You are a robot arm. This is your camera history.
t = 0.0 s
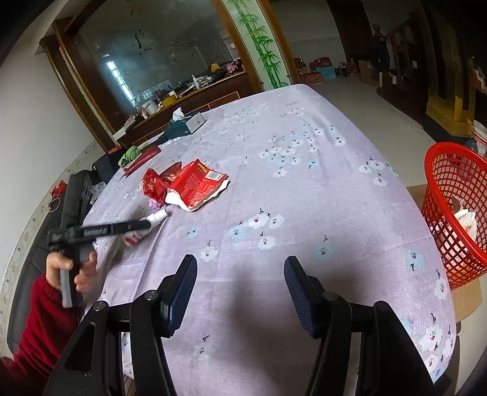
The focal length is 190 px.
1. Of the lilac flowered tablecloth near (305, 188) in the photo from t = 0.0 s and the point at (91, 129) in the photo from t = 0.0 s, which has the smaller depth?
the lilac flowered tablecloth near (305, 188) in the photo from t = 0.0 s
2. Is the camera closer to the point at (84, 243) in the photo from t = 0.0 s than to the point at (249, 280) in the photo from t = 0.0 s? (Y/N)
N
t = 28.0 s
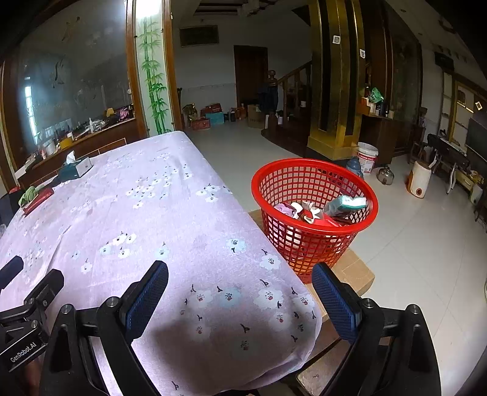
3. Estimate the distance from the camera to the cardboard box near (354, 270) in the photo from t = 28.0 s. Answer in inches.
13.6 inches
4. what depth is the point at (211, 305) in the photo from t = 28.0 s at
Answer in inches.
6.2 inches
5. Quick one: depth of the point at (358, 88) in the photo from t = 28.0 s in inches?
53.2 inches
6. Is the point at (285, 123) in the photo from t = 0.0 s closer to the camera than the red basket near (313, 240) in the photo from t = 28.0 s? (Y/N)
N
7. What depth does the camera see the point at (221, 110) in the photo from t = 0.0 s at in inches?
27.2 inches
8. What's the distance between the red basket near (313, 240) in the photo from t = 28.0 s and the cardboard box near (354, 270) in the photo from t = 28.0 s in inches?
8.6 inches
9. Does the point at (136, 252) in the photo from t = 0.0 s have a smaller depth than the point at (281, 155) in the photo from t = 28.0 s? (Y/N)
Y
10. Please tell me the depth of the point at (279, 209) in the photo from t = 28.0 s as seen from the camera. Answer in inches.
13.6 inches
